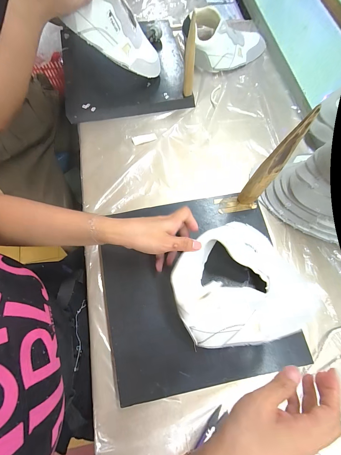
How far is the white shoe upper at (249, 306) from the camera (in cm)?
33.2
